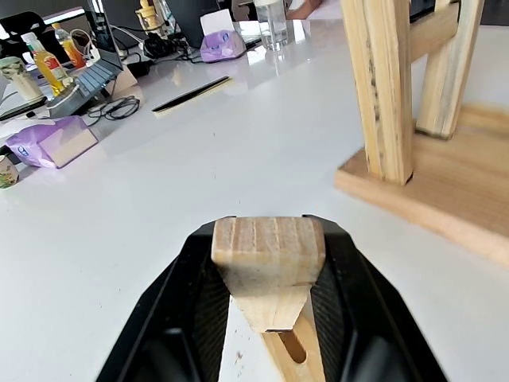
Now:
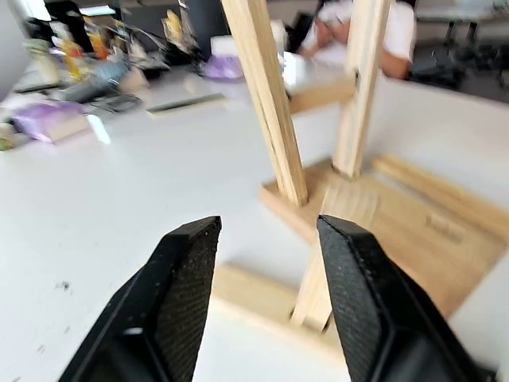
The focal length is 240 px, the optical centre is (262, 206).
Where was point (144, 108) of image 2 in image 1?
[148, 109]
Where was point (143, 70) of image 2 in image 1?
[130, 69]
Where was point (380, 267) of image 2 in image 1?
on the gripper
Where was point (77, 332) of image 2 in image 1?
out of view
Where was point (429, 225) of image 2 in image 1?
out of view
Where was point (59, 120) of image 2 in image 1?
[61, 139]
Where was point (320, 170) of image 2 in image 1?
hidden
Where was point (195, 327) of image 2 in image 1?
on the gripper
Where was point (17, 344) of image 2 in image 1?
out of view
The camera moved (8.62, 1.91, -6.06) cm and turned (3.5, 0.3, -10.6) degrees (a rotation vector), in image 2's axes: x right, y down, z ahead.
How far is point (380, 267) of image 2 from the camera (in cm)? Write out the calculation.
Match in image 1: it moves with the camera, so can't triangulate
Estimated depth ≈ 6.2 cm
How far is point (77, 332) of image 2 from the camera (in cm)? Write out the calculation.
Match in image 1: out of view, so can't triangulate
Estimated depth ≈ 20.5 cm
